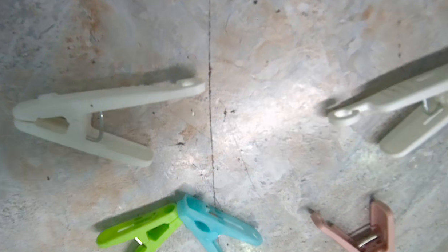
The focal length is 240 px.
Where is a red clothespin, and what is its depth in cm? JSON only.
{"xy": [370, 243], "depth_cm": 16.5}
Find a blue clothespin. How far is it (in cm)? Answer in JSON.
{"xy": [210, 223], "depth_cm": 13.6}
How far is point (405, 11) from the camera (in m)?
0.11
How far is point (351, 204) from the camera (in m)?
0.16
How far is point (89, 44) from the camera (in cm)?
10.3
